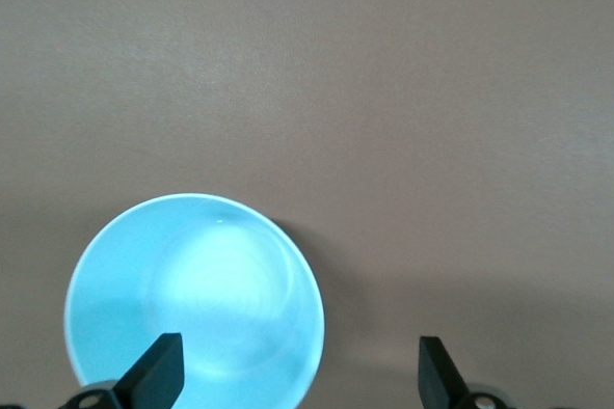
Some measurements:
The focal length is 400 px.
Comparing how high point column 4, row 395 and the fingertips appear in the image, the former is lower.
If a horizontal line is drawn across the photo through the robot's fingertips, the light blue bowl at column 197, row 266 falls above it.
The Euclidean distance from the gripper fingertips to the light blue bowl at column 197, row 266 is 88 millimeters.
